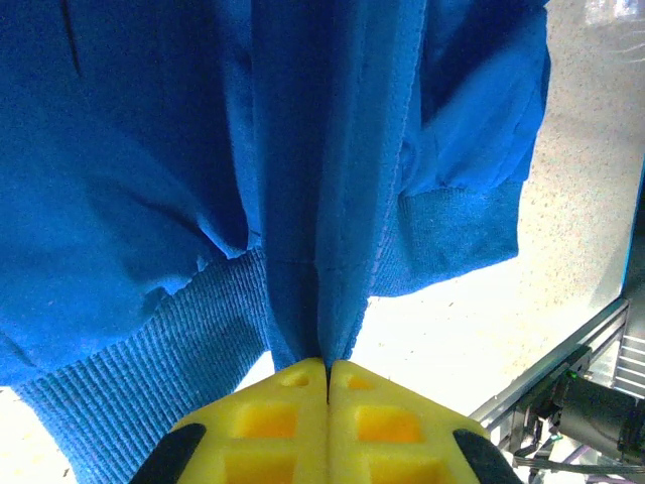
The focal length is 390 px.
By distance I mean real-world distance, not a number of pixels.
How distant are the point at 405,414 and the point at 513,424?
358 mm

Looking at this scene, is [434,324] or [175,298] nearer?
[175,298]

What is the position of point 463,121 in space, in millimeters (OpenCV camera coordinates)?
(60, -51, 165)

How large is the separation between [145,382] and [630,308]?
0.759 meters

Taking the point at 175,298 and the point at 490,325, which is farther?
the point at 490,325

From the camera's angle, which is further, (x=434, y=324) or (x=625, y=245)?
(x=625, y=245)

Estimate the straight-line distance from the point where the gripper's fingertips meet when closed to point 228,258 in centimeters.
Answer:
5.6

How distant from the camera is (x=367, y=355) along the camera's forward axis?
19.9 centimetres

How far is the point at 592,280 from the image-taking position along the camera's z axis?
463mm

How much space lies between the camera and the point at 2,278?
0.087 meters

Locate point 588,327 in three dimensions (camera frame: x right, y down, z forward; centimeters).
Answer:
(33.5, 10.8, 48.9)

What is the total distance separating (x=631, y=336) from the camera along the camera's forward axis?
0.637 meters

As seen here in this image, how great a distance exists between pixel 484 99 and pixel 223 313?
13.7 cm

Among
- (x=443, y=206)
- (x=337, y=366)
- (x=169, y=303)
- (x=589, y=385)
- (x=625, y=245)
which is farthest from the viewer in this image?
(x=625, y=245)

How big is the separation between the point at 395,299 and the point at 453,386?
4.06 inches

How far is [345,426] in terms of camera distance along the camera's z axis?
0.064m

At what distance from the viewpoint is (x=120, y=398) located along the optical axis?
112 mm

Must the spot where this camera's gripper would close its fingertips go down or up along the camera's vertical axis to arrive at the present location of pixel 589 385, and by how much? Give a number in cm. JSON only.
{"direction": "down", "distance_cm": 11.2}

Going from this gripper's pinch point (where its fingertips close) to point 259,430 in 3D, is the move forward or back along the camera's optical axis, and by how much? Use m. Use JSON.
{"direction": "back", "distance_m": 0.020}

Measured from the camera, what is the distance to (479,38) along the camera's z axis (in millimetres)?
159

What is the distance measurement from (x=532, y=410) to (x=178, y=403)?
0.370m

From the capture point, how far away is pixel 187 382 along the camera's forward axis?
125 mm

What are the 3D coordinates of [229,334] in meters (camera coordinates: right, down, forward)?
(-0.032, 0.032, 0.135)

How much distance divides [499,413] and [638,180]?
0.423 metres

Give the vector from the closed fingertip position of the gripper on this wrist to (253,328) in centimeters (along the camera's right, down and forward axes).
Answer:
(-2.6, -0.3, 5.0)

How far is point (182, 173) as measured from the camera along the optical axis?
0.113m

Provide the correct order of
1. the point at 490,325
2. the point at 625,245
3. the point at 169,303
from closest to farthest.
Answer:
the point at 169,303, the point at 490,325, the point at 625,245
